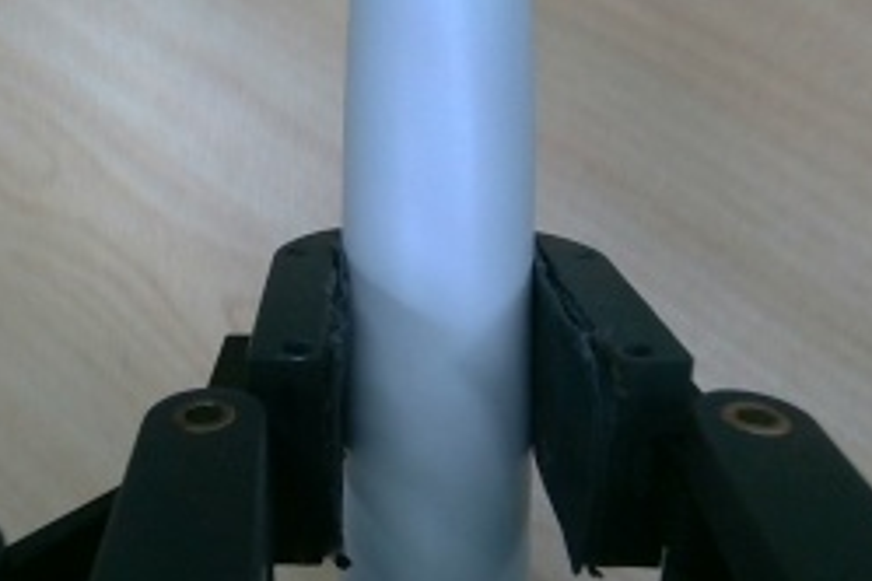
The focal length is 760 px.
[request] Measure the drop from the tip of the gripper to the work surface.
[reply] 2.3 inches
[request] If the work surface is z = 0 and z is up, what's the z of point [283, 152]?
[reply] 0.0 inches
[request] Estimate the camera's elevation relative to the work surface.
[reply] 6.6 inches
